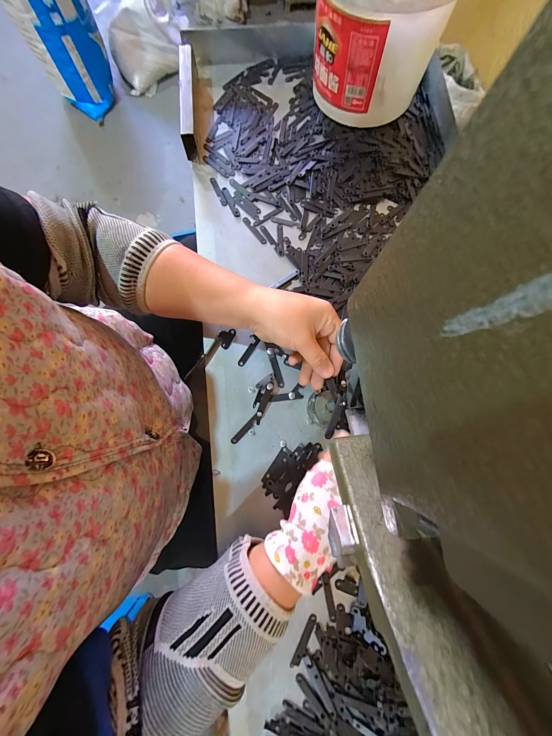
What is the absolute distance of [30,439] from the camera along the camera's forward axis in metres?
0.19

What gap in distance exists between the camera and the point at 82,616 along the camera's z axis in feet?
0.61

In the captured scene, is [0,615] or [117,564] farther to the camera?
[117,564]

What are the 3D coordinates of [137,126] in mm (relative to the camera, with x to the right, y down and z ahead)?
(-743, -1293, 1447)

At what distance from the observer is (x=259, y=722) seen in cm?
28.3

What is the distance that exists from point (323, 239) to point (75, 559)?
43.4 cm

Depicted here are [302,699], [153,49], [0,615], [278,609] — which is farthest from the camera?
[153,49]

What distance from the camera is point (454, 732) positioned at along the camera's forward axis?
72 mm

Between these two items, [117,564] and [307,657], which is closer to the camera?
[117,564]

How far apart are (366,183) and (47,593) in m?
0.55

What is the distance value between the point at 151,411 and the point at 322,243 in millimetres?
323

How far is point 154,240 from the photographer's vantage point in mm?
284

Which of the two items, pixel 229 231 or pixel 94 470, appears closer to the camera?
pixel 94 470

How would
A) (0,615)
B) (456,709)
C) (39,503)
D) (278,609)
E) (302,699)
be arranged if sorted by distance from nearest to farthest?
1. (456,709)
2. (0,615)
3. (39,503)
4. (278,609)
5. (302,699)

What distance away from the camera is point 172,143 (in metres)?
1.44

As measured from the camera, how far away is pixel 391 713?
278mm

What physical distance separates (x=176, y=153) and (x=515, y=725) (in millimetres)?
1946

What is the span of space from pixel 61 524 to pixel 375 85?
23.72 inches

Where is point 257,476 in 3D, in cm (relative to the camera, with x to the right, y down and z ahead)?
(-2.2, 13.3, 32.9)

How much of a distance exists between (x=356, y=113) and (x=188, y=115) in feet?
0.81

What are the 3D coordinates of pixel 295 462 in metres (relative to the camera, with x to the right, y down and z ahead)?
(0.024, 0.116, 0.332)

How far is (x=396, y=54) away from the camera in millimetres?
341

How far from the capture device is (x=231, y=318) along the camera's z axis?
0.968 feet
